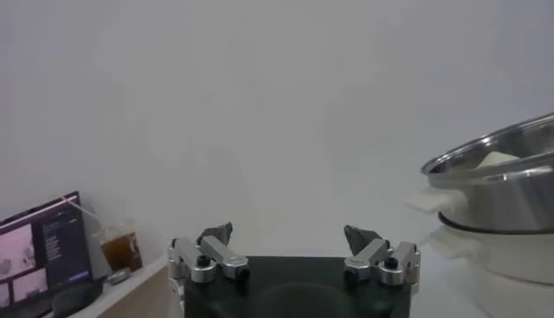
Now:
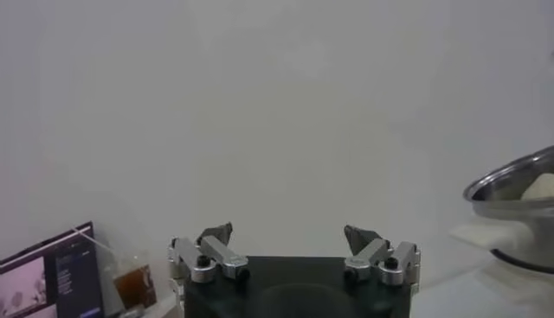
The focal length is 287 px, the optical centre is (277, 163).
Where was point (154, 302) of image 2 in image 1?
[140, 266]
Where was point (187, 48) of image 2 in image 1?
[173, 22]
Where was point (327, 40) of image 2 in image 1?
[311, 20]
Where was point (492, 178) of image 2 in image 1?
[448, 156]
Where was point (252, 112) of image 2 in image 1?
[236, 89]
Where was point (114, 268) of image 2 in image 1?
[101, 235]
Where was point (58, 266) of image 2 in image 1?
[45, 233]
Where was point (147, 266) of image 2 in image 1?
[133, 234]
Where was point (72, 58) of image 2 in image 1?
[54, 26]
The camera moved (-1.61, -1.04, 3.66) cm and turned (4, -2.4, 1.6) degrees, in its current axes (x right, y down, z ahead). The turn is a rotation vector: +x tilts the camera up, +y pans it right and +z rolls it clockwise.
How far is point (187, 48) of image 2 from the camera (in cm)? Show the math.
Match in image 1: (173, 22)
Lens distortion: small
With the camera's turn undone = (173, 22) rotated by (-4, 2.4, -1.6) degrees = (186, 50)
Disparity in y = 50 - 48 = 2 px, too small to triangulate
Estimated depth ≈ 71.6 cm
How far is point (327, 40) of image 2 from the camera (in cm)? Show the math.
Match in image 1: (311, 20)
Lens distortion: small
With the camera's turn undone = (311, 20) rotated by (-4, 2.4, -1.6) degrees = (318, 42)
Disparity in x = 318 - 327 = -9 px, too small to triangulate
Estimated depth ≈ 67.5 cm
